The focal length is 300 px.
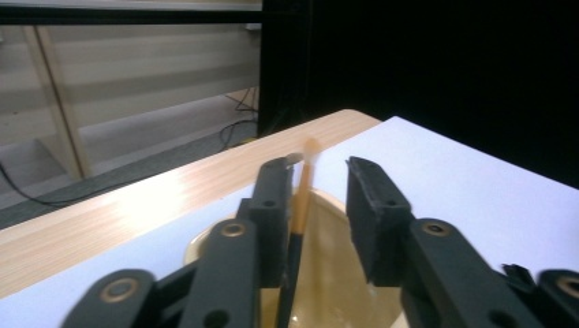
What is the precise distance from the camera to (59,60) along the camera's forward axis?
3.372 feet

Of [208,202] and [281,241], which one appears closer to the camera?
[281,241]

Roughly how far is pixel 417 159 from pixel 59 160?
142.5 centimetres

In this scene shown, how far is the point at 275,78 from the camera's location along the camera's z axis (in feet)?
4.459

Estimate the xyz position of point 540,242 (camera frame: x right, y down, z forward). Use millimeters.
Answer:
(269, 85, 316)

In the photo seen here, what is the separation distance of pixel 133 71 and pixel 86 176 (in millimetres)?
504

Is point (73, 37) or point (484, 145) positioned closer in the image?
point (484, 145)

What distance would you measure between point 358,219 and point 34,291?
0.239 m

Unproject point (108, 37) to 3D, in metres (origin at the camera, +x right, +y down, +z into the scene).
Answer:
(-0.687, -0.478, 1.113)

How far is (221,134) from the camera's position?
71.95 inches

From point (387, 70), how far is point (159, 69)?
97.6 cm

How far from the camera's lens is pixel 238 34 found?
1.569 m

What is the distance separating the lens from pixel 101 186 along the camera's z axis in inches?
50.61

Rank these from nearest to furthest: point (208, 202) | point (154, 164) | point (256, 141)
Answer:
point (208, 202) < point (256, 141) < point (154, 164)

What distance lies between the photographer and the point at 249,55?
1.691 meters

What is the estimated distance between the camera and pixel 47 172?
48.60 inches

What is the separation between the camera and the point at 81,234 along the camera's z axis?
26.6 centimetres

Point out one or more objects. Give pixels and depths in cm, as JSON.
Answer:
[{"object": "cup", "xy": [328, 274], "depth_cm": 17.5}, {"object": "orange handle", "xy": [301, 192], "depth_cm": 15.7}]
